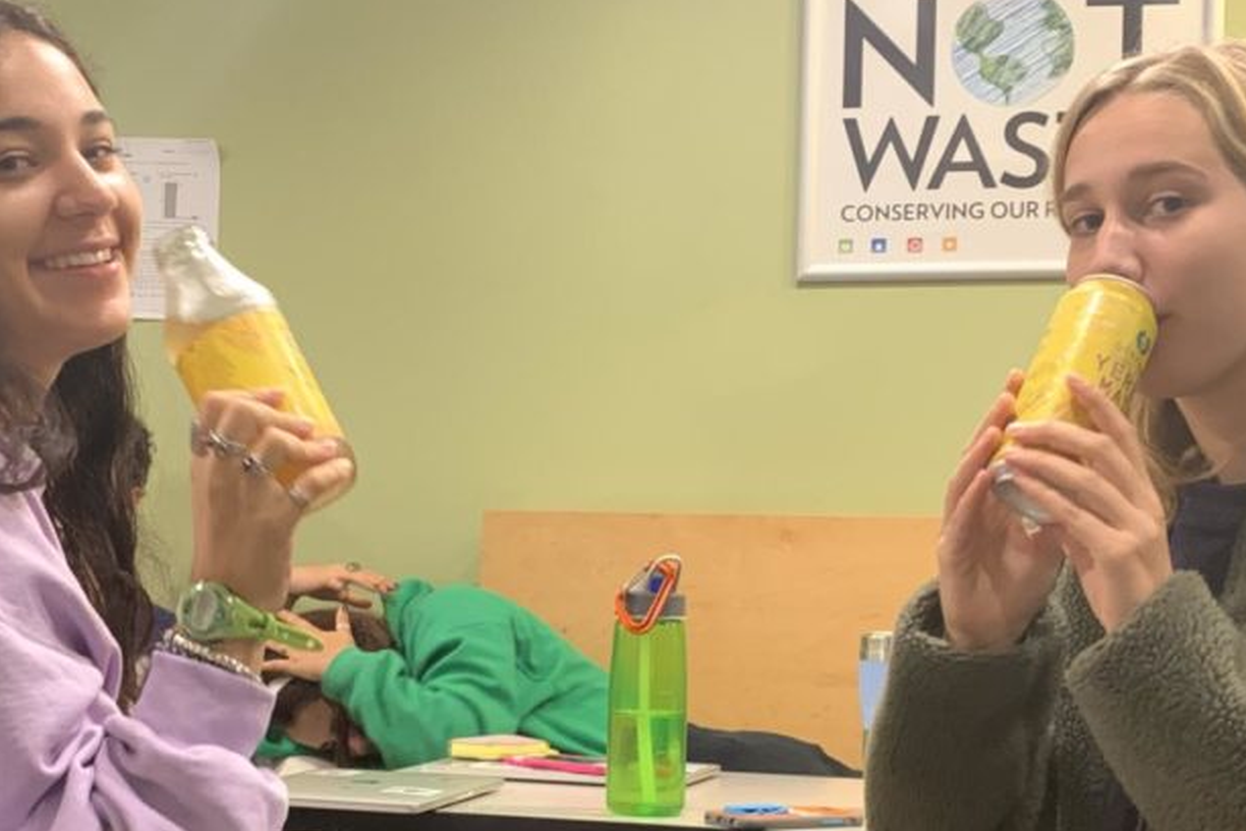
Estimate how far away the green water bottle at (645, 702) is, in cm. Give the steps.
Edges: (650, 561), (649, 819)
Real size parallel to the image plane ≈ 27.1 cm
Apparent size = sqrt((650 - 649)^2 + (819 - 561)^2) = 258 px
Focal length ≈ 1760 px
Distance from the camera = focal length * real size / apparent size = 1760 * 27.1 / 258 = 184.9 cm
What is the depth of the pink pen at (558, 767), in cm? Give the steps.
Edges: (497, 762), (604, 778)
Real size parallel to the image plane ≈ 13.4 cm
Apparent size = sqrt((604 - 497)^2 + (778 - 762)^2) = 108 px
Distance from the camera = focal length * real size / apparent size = 1760 * 13.4 / 108 = 218.4 cm
